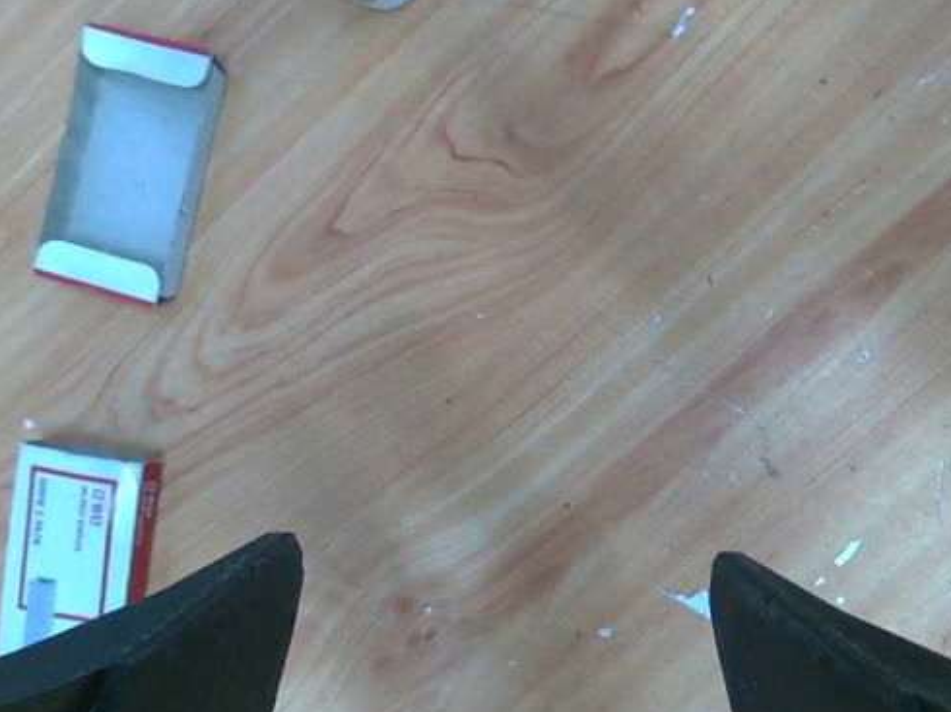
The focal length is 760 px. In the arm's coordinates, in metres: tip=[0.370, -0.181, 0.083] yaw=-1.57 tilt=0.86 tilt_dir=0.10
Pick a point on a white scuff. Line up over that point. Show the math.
White scuff: at (689, 602)
Where the gripper would land: (531, 525)
Error right in the image ≈ 0.045 m
Error up in the image ≈ -0.021 m
Image right, in the arm's axes = (cos(yaw), sin(yaw)) = (cos(-1.57), sin(-1.57)) = (0.001, -1.000)
Image up, in the arm's axes = (-sin(yaw), cos(yaw)) = (1.000, 0.001)
Move = error right * image right + error up * image up = 0.045 * (0.001, -1.000) + (-0.021) * (1.000, 0.001) = (-0.021, -0.045) m
Goal = tip + move = (0.370, -0.181) + (-0.021, -0.045) = (0.349, -0.226) m
Distance to move = sqrt((-0.021)^2 + (-0.045)^2) = 0.050 m
Already lined up (within 0.02 m)? 0.050 >= 0.02, so no
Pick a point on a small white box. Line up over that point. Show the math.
Small white box: at (80, 507)
Where the gripper would land: (531, 525)
Error right in the image ≈ -0.127 m
Error up in the image ≈ 0.002 m
Image right, in the arm's axes = (cos(yaw), sin(yaw)) = (cos(-1.57), sin(-1.57)) = (0.001, -1.000)
Image up, in the arm's axes = (-sin(yaw), cos(yaw)) = (1.000, 0.001)
Move = error right * image right + error up * image up = -0.127 * (0.001, -1.000) + 0.002 * (1.000, 0.001) = (0.002, 0.127) m
Goal = tip + move = (0.370, -0.181) + (0.002, 0.127) = (0.372, -0.054) m
Distance to move = sqrt(0.002^2 + 0.127^2) = 0.127 m
Already lined up (within 0.02 m)? 0.127 >= 0.02, so no
